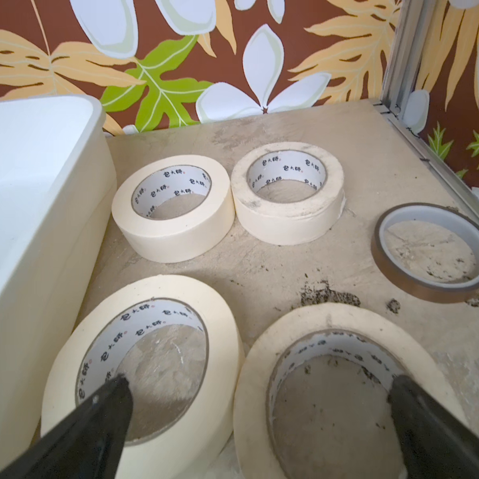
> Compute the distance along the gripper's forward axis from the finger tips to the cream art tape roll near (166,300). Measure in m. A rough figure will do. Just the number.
0.09
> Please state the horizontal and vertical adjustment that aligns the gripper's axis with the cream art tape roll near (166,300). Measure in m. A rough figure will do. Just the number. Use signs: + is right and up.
-0.07, -0.03
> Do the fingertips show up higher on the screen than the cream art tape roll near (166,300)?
no
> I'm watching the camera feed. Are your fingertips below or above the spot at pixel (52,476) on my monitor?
above
